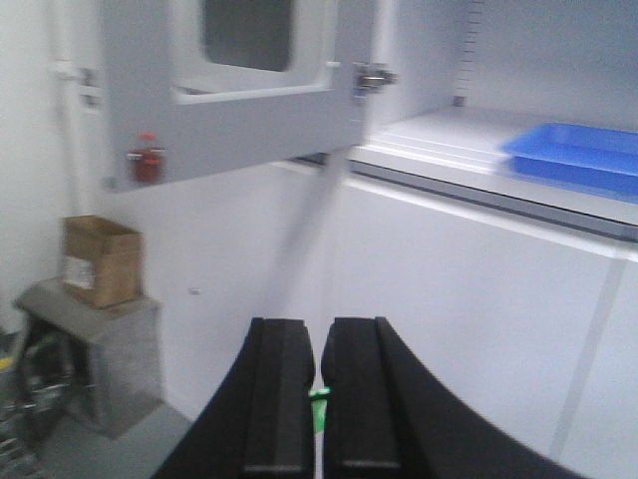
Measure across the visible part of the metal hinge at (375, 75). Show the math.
Real span ~ 4.4 cm
Opposite edges: (375, 91), (376, 63)
Apparent span = sqrt((376 - 375)**2 + (91 - 63)**2) = 28 px
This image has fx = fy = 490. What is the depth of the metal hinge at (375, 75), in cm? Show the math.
Depth = focal length * real span / apparent span = 490 * 4.4 / 28 = 77.0 cm
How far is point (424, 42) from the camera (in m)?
0.97
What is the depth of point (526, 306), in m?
0.70
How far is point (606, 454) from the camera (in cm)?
68.9
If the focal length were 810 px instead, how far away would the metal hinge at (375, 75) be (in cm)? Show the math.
Depth = focal length * real span / apparent span = 810 * 4.4 / 28 = 127.3 cm
